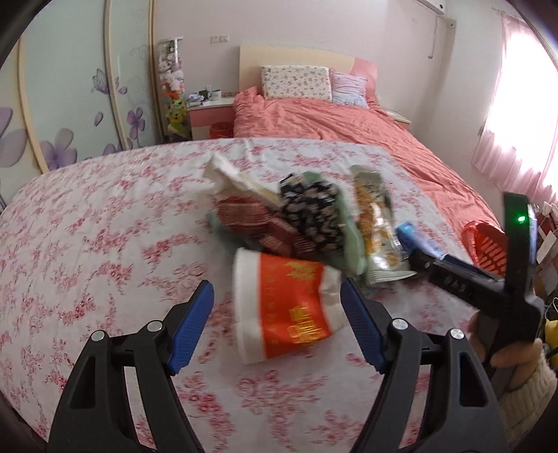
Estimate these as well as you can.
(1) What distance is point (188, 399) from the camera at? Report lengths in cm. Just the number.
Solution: 11.8
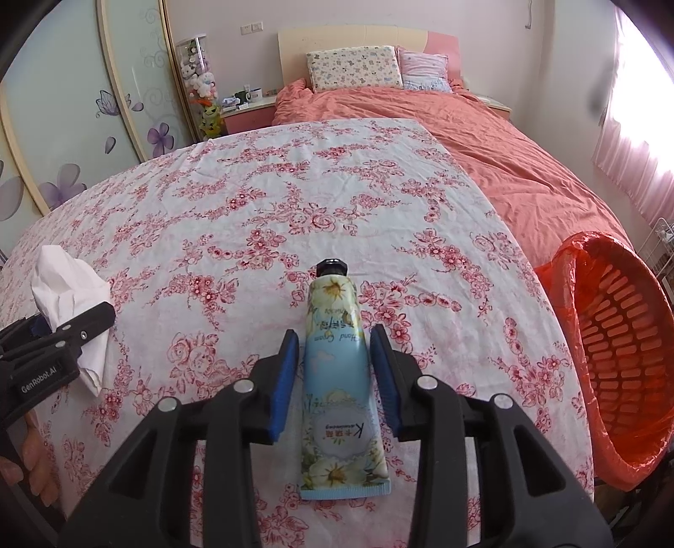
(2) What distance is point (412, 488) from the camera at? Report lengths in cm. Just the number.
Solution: 8.0
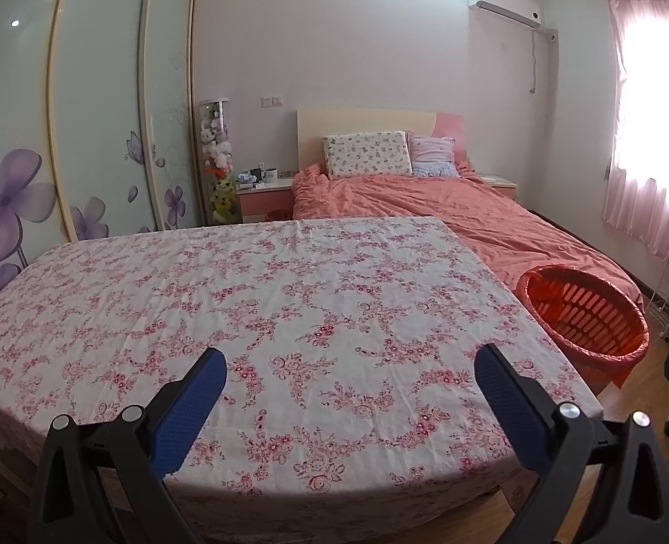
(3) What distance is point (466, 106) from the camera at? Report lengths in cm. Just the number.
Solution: 229.5
